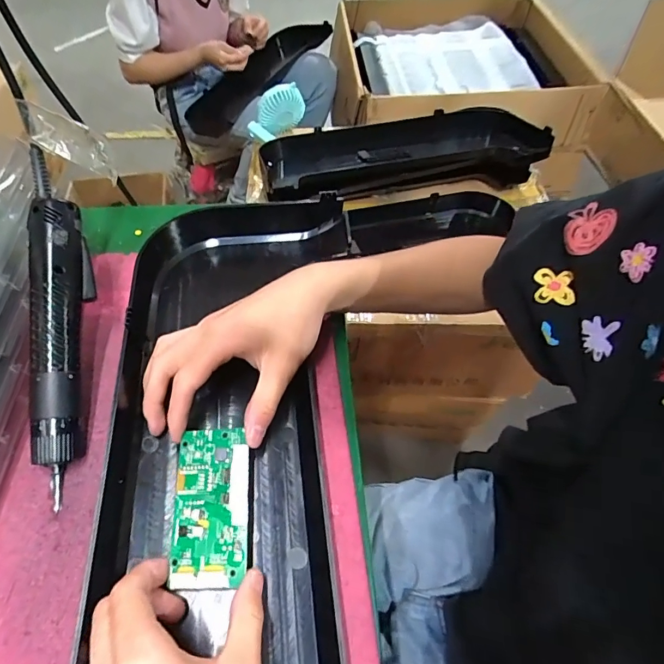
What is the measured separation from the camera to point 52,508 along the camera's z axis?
11.11 inches

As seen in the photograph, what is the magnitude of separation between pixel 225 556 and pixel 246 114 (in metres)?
1.119

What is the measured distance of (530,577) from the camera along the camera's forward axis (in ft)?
1.332

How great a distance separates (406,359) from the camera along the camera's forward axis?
2.531ft

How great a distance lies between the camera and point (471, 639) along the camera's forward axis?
0.428 m

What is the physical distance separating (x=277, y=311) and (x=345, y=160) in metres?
0.616

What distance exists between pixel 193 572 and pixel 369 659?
11.1cm

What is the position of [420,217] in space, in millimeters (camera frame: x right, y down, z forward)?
(157, -212, 823)

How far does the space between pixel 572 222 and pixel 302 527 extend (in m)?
0.281

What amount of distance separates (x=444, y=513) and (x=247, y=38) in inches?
48.01

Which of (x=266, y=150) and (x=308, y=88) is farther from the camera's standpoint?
(x=308, y=88)

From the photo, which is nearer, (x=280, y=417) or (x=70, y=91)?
(x=280, y=417)

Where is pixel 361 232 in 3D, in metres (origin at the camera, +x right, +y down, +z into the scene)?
(0.049, -0.185, 0.813)

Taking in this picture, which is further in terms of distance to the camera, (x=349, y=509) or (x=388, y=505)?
(x=388, y=505)

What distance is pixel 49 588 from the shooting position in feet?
0.841

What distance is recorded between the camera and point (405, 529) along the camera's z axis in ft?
1.502

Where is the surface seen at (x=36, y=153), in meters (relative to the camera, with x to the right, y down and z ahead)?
(-0.228, -0.138, 0.303)

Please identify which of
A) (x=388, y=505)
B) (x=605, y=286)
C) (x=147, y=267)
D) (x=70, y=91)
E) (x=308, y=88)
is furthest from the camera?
(x=70, y=91)

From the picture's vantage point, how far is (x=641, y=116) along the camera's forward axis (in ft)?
5.457

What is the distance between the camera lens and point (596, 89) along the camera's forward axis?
104.7cm

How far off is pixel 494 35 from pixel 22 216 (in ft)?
4.634

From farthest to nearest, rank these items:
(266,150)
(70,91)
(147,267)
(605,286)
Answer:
(70,91), (266,150), (147,267), (605,286)

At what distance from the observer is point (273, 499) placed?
296 millimetres
